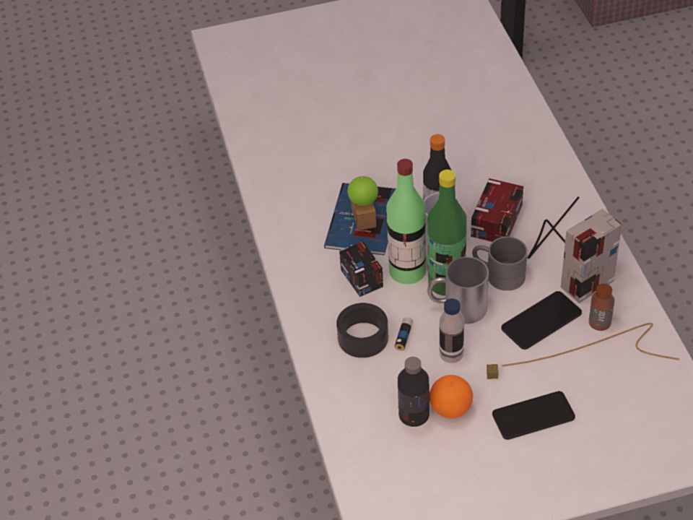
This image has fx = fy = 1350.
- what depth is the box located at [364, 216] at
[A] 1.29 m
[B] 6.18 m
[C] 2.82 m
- [C]
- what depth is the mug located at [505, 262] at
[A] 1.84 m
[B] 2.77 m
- [B]
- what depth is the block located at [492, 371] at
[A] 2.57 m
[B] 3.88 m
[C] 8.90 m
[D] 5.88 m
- [A]
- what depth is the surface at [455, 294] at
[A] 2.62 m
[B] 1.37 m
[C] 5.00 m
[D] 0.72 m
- [A]
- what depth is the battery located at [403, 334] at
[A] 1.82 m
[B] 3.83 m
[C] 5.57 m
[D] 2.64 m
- [D]
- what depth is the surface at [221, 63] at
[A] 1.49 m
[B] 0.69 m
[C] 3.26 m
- [C]
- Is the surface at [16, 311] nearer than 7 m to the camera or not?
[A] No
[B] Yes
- [B]
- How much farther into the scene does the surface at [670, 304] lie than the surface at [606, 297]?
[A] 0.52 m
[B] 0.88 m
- [B]
